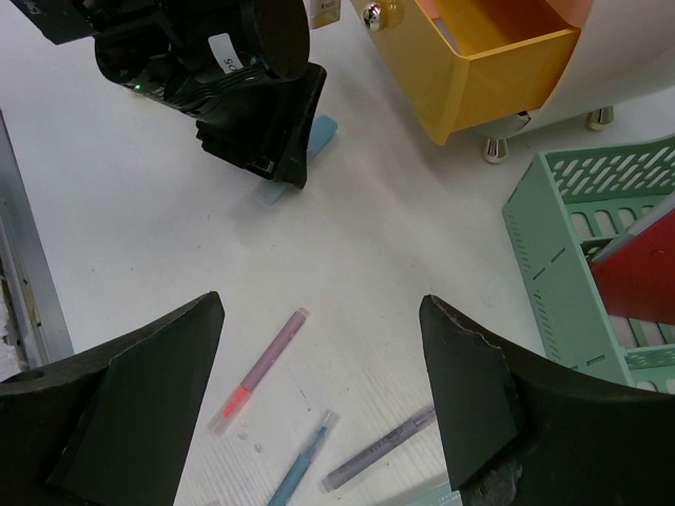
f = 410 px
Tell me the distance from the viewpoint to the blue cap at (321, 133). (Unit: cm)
Somewhere near 43.6 cm.
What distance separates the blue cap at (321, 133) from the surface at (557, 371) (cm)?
About 39.1 cm, straight-line.
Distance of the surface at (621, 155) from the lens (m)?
Close to 0.341 m.
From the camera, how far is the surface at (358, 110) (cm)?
It's about 46.8 cm away.
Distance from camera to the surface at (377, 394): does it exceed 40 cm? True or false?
false
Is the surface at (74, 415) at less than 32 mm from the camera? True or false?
false
